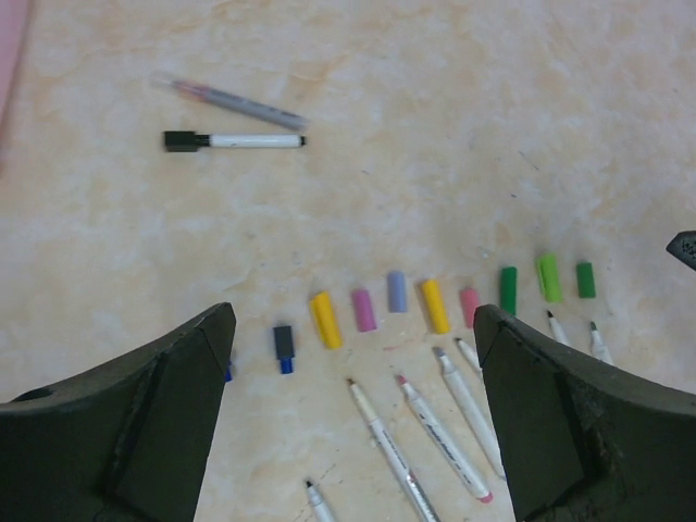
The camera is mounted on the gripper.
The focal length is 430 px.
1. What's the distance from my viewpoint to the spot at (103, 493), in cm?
7.3 centimetres
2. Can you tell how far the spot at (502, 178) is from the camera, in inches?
14.6 inches
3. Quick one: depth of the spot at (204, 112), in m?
0.328 metres
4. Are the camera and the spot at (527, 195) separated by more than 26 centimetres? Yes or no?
yes
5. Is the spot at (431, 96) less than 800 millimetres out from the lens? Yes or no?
yes
